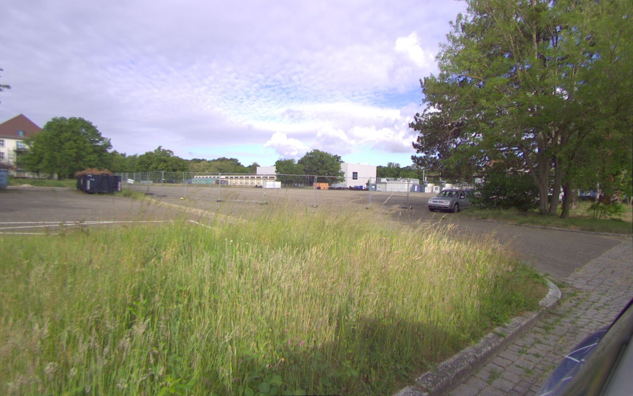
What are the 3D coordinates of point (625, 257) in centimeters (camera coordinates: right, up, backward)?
(772, -150, -806)

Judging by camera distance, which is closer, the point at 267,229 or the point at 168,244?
the point at 168,244

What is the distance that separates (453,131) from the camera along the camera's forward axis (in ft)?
85.0

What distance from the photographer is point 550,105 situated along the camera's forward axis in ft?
44.7

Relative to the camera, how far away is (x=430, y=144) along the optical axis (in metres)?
24.5

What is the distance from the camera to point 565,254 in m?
7.90

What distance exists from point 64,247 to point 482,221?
15.8 metres

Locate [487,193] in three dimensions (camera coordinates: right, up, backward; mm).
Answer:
(9765, 35, -18206)

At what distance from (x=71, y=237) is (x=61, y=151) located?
70032 mm

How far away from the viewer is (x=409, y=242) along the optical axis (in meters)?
5.97

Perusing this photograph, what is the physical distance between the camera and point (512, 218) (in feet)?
50.3

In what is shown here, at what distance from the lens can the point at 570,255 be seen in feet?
25.8

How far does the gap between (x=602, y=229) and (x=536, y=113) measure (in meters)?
6.54

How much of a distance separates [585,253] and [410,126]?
1896 cm

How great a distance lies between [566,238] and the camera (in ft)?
34.5

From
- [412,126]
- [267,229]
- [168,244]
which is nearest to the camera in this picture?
[168,244]

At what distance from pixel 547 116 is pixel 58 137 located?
7515cm

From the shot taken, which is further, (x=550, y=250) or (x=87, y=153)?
(x=87, y=153)

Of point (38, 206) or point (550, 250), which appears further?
point (38, 206)

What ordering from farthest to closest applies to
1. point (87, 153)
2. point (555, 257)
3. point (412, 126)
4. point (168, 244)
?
1. point (87, 153)
2. point (412, 126)
3. point (555, 257)
4. point (168, 244)

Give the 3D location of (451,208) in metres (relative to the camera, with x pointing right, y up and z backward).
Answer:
(8.51, -0.82, -20.03)

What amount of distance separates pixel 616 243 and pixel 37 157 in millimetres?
92327

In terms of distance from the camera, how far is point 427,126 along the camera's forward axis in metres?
25.8
